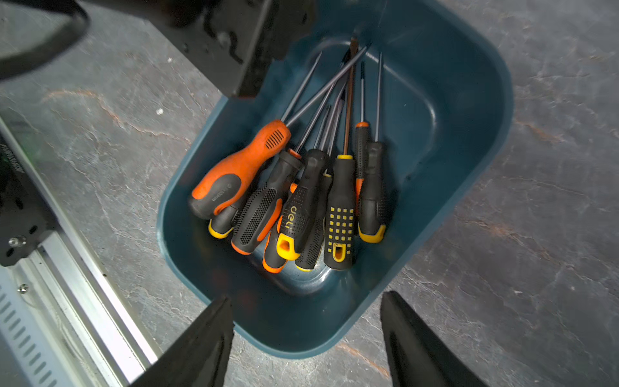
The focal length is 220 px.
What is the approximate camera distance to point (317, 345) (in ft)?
0.51

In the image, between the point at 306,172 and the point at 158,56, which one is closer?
the point at 306,172

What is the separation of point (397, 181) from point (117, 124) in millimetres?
323

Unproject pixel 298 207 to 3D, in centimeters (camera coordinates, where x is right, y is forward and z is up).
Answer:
(-0.6, 18.3, -1.5)

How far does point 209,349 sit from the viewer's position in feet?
0.26

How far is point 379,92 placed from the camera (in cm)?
21.4

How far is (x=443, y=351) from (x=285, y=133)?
0.529 feet

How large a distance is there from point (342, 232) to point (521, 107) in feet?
0.73

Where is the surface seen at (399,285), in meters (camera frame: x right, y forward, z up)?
(0.093, 0.212, -0.089)

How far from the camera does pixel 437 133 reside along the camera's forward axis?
21.1cm

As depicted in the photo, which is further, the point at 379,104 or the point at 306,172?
the point at 379,104

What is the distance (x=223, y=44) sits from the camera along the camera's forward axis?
0.275 feet

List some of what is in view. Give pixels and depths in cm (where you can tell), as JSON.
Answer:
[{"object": "screwdrivers", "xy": [340, 207], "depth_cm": 18.8}, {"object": "storage box", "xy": [462, 110]}]

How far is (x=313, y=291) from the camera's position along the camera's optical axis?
21.5 centimetres

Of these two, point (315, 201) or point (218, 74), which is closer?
point (218, 74)

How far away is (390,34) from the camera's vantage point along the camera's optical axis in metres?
0.18

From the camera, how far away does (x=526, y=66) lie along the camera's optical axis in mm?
225

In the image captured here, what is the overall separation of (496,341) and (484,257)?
71 mm
